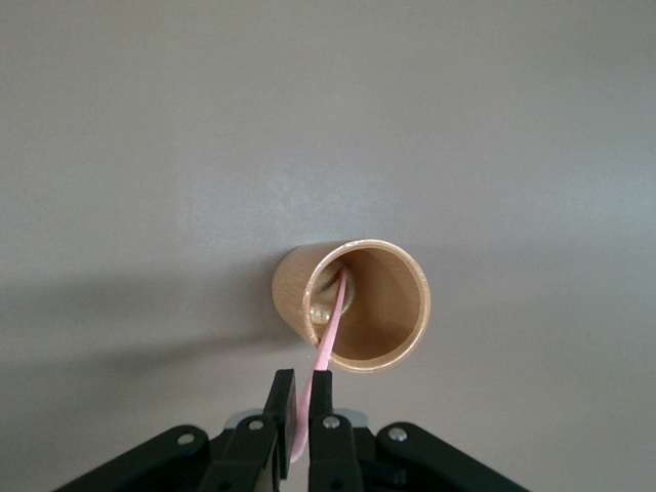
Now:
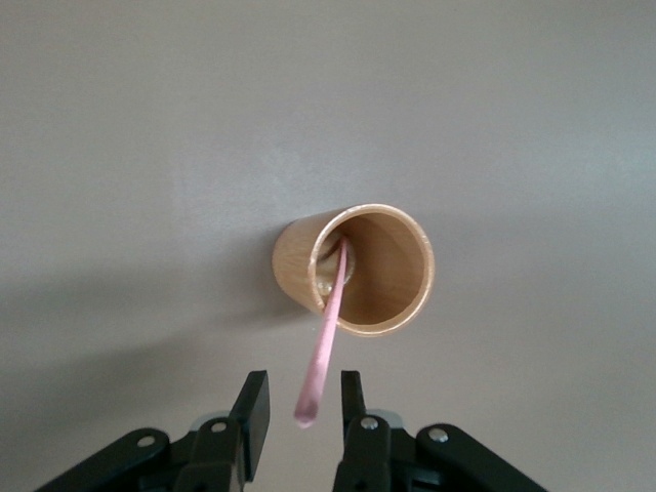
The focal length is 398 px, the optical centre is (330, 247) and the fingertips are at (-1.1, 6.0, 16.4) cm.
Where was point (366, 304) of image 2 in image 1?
[361, 338]
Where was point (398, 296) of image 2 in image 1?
[393, 332]
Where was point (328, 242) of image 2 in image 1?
[329, 271]
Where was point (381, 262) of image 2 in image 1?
[379, 295]
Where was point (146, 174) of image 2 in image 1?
[153, 194]
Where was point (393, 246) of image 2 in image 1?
[391, 280]
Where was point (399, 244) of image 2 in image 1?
[397, 279]
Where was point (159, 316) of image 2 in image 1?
[158, 333]
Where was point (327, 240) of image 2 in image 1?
[326, 271]
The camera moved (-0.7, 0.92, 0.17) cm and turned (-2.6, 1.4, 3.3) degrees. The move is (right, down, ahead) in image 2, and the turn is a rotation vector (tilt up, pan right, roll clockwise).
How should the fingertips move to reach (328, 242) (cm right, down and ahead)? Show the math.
Same point in image 1: (329, 271)
Lens distortion: small
Corrected for the turn = (329, 271) rotated by (2.6, -1.4, -3.3) degrees = (320, 253)
Shift in y = 253 - 242 = 11 px
Pixels from centre = 253 - 247 = 6 px
Depth = (focal length · move down - pixels from centre · move ahead) / shift = (398 · 0.92 - 6 · 0.17) / 11 = (366.16 - 1.02) / 11 = 365.14 / 11 = 33.2 cm
Right of the camera = (x - centre x) · depth / focal length = (328 - 330) · 33.2 / 398 = -0.2 cm
Down from the camera = (y - centre y) · depth / focal length = (242 - 247) · 33.2 / 398 = -0.4 cm
Offset = (right, down, depth) - fingertips = (-0.2, -0.4, 33.2) - (-1.1, 6.0, 16.4) = (0.9, -6.4, 16.8) cm
Between the fingers? no
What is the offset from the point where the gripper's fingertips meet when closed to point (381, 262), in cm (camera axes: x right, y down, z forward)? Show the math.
Same point in image 1: (379, 295)
Lens distortion: small
Corrected for the turn = (379, 295) rotated by (2.6, -1.4, -3.3) degrees = (371, 274)
Shift in y = 274 - 262 = 12 px
Pixels from centre = 274 - 247 = 27 px
Depth = (focal length · move down - pixels from centre · move ahead) / shift = (398 · 0.92 - 27 · 0.17) / 12 = (366.16 - 4.59) / 12 = 361.57 / 12 = 30.1 cm
Right of the camera = (x - centre x) · depth / focal length = (381 - 330) · 30.1 / 398 = 3.9 cm
Down from the camera = (y - centre y) · depth / focal length = (262 - 247) · 30.1 / 398 = 1.1 cm
Offset = (right, down, depth) - fingertips = (3.9, 1.1, 30.1) - (-1.1, 6.0, 16.4) = (5.0, -4.9, 13.7) cm
Between the fingers? no
